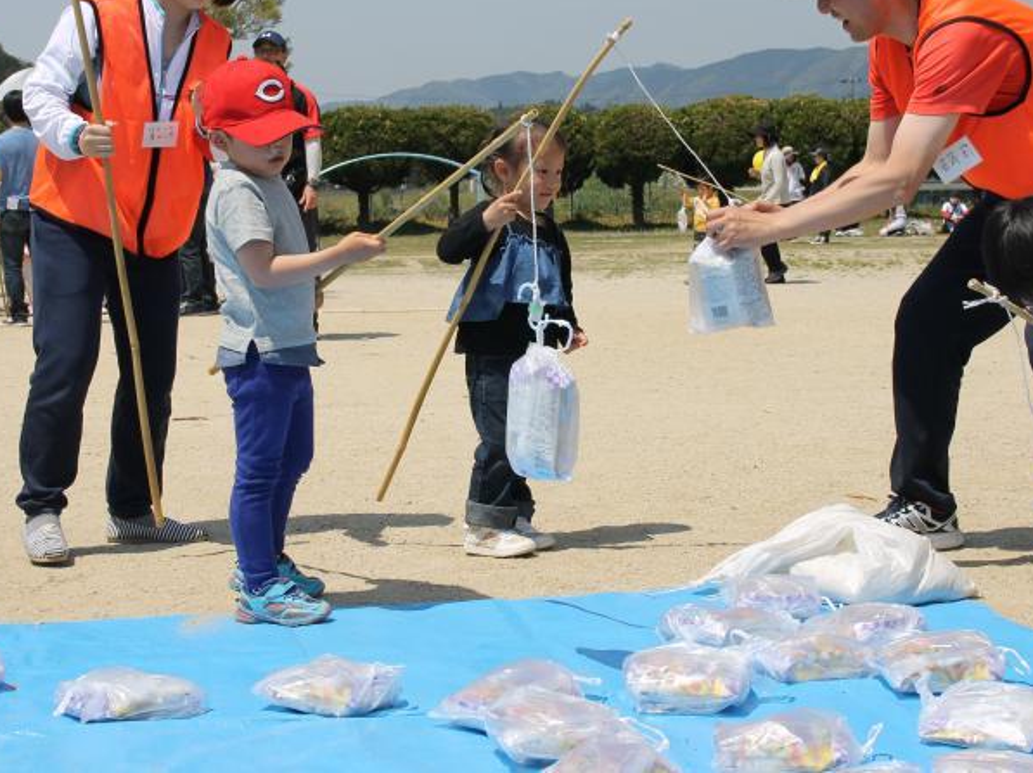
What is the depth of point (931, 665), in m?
3.705
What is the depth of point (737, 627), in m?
4.098
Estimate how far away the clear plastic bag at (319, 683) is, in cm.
360.0
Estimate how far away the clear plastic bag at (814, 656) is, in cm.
383.8
